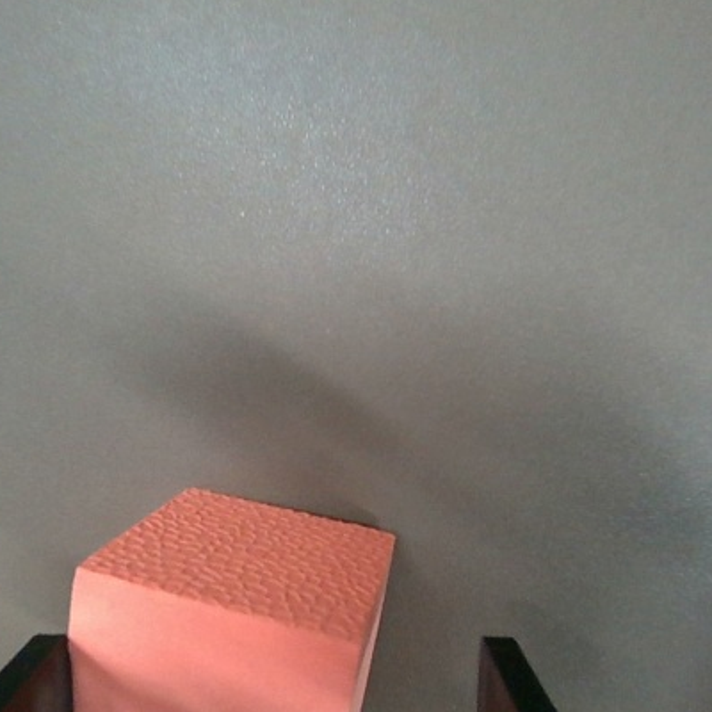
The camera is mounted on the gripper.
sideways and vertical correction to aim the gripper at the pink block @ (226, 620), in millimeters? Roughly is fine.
8mm to the left, then 22mm up
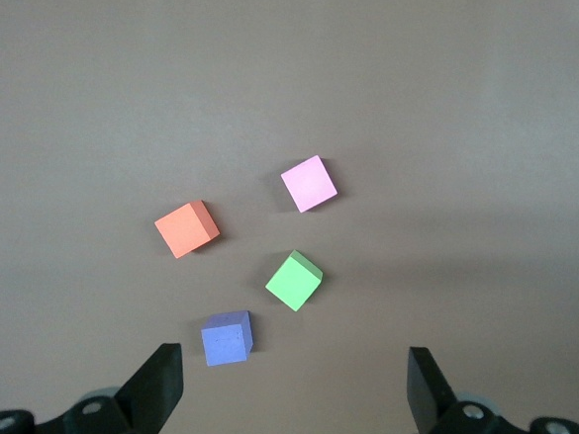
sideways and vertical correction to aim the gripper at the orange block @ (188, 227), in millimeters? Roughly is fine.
181mm to the left, then 19mm up
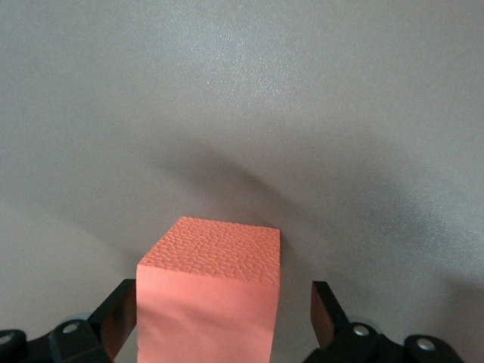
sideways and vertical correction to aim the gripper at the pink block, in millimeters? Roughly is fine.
5mm to the left, then 25mm up
